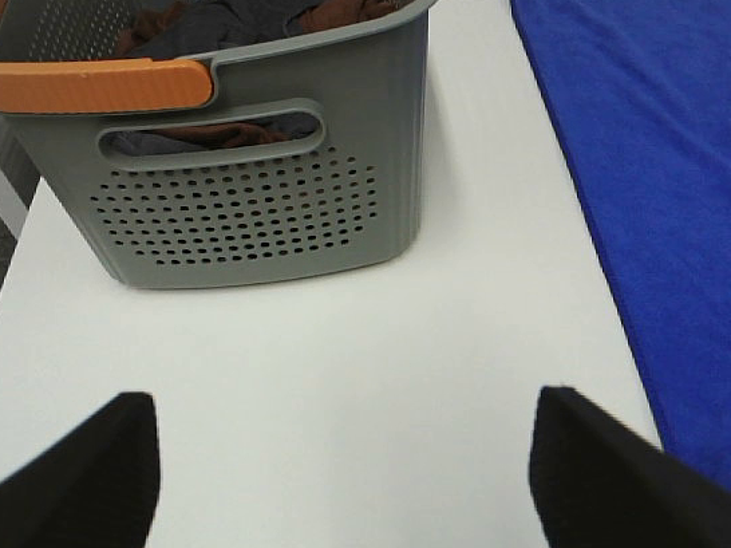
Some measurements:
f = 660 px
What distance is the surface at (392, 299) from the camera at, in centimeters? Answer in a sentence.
The surface at (392, 299) has a depth from the camera of 44.8 centimeters.
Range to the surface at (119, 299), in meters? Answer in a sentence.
The camera is separated from the surface at (119, 299) by 0.463 meters.
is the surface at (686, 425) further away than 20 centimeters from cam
Yes.
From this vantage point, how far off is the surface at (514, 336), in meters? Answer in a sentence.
The surface at (514, 336) appears at a camera distance of 0.424 meters.
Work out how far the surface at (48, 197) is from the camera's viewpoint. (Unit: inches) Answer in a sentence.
In this image, the depth of the surface at (48, 197) is roughly 21.1 inches.
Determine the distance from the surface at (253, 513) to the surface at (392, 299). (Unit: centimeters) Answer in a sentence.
The direct distance between the surface at (253, 513) and the surface at (392, 299) works out to 16.3 centimeters.
